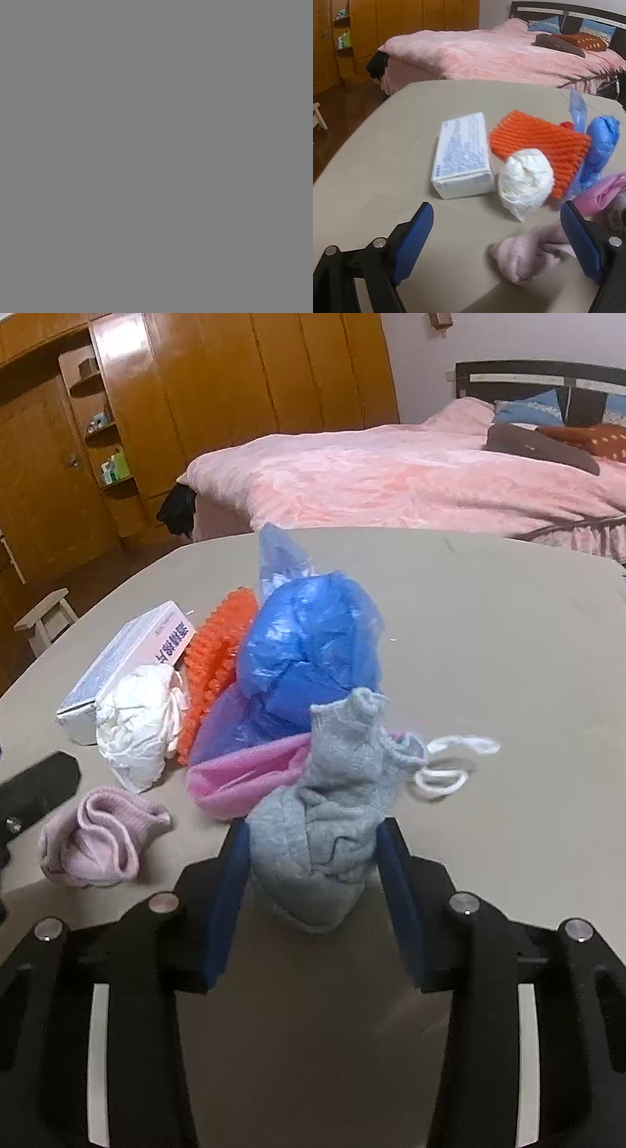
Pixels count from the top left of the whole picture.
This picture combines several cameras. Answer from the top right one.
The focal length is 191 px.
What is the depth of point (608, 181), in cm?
15.2
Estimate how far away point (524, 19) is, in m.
2.266
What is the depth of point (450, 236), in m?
0.152
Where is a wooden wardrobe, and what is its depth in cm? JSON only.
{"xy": [388, 9], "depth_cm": 182.7}
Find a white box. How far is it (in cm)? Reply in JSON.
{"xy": [463, 154], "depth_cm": 18.4}
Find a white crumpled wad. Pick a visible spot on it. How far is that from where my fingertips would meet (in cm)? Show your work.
Where the fingertips would meet: pixel (496, 201), depth ≈ 13.1 cm
White crumpled wad: pixel (525, 182), depth ≈ 15.2 cm
Forward = object depth − fingertip depth = 15.2 − 13.1 = 2.1 cm
Right of the fingertips ≈ 2.3 cm
Down from the fingertips ≈ -1.0 cm
Total distance = √(forward² + right² + down²) = √(2.1² + 2.3² + (-1.0)²) = 3.3 cm
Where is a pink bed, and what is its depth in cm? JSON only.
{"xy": [497, 55], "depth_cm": 63.8}
